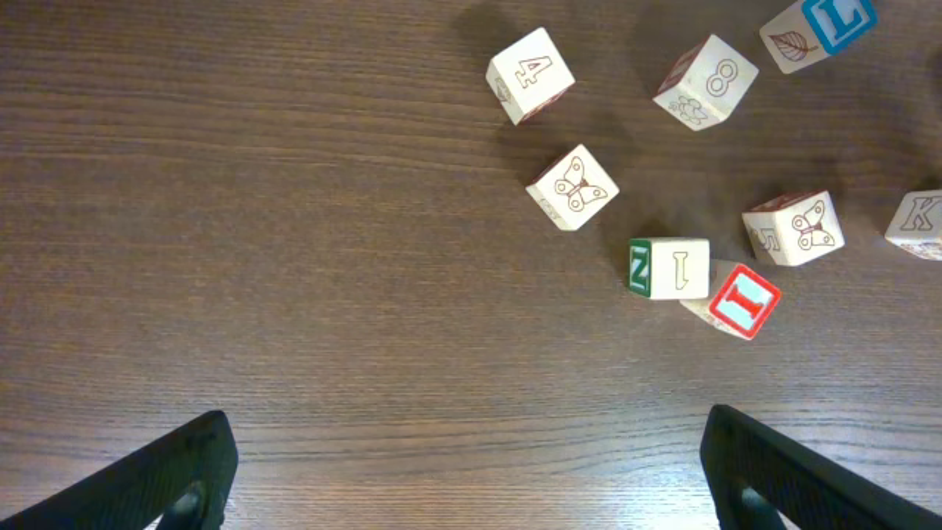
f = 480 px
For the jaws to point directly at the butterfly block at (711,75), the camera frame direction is up.
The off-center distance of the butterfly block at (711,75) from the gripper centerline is 11.7 centimeters right.
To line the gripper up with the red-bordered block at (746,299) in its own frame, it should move 14.0 centimeters right and 5.0 centimeters down.
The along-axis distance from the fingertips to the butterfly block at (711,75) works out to 17.8 centimeters.
